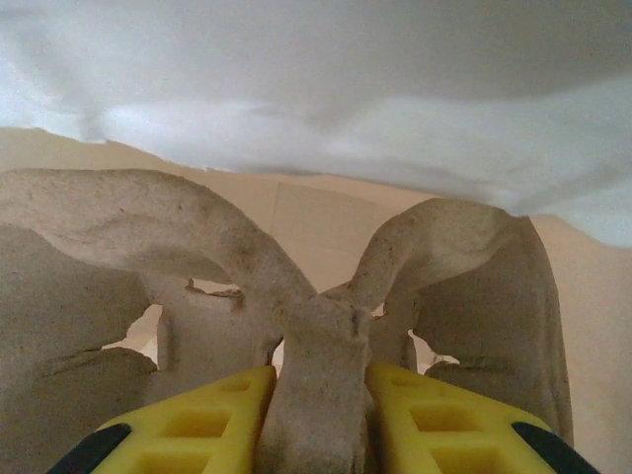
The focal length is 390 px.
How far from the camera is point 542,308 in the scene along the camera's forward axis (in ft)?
0.362

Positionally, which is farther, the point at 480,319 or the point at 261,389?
the point at 480,319

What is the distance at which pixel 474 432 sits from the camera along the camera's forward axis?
0.203 feet

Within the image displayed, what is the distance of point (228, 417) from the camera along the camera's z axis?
2.69 inches

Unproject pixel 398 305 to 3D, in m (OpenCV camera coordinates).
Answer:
(0.025, 0.021, 0.120)

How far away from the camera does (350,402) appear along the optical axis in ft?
0.198

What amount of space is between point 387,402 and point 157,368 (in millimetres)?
86

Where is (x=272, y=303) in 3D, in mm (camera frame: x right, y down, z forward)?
(-8, 11, 67)

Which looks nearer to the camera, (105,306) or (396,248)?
(396,248)

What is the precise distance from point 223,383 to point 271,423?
0.86 inches

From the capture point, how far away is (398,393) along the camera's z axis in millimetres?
74

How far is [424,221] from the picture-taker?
3.24 inches

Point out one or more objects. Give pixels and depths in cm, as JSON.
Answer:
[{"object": "brown pulp cup carrier", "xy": [316, 375], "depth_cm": 6.2}]

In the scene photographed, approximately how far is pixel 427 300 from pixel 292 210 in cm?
15.6

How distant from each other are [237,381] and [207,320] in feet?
0.112

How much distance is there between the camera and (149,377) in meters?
0.124

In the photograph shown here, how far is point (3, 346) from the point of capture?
95mm
